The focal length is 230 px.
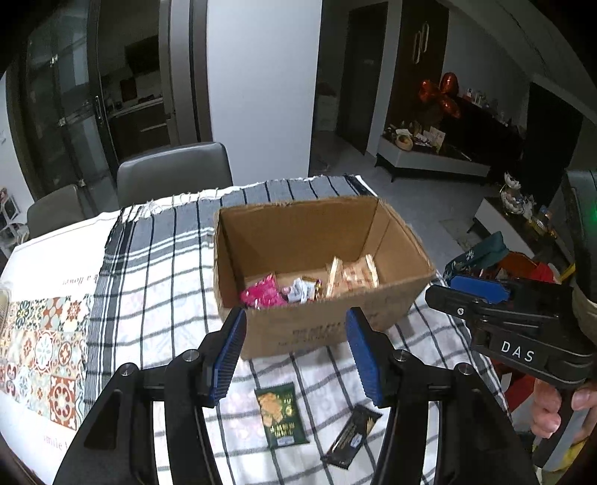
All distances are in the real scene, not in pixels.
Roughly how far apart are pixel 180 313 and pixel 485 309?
1.265 ft

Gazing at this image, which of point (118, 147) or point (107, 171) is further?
point (118, 147)

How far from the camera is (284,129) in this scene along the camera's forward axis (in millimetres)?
1213

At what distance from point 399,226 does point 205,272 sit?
329mm

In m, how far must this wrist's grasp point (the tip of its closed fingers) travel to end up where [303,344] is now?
0.165

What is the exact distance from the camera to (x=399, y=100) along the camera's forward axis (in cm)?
183.9

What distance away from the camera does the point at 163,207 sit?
52.4 cm

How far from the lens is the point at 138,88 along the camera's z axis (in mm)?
2103

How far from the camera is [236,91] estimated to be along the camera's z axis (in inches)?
38.18

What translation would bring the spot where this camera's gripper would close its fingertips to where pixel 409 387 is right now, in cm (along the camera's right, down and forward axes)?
(3.9, 1.0, -6.9)

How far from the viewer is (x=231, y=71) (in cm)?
87.3

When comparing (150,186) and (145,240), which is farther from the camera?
(150,186)

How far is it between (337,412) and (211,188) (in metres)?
0.611

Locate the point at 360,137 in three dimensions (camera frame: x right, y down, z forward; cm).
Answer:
(83.7, -150.2, 261.0)

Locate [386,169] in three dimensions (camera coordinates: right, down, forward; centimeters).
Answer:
(101.4, -94.8, 230.7)

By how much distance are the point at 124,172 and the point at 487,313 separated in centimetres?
80.3

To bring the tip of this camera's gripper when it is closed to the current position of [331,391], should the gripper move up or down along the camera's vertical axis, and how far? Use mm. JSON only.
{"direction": "down", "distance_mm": 150}

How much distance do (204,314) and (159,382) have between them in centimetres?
29.1

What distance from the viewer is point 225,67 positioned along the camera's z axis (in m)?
0.848

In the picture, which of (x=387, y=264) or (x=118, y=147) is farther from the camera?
(x=118, y=147)

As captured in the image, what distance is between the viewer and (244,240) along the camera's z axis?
0.317 m

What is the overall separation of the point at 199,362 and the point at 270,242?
0.263 meters

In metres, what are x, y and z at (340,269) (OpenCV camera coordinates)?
(0.071, 0.025, 0.357)

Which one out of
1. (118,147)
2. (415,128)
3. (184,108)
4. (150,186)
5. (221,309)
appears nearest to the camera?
(221,309)

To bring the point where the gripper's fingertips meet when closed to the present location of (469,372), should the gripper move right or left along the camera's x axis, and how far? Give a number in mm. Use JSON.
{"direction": "right", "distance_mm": 67}

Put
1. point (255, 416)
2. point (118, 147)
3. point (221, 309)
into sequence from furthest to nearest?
1. point (118, 147)
2. point (255, 416)
3. point (221, 309)

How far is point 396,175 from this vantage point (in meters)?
2.221
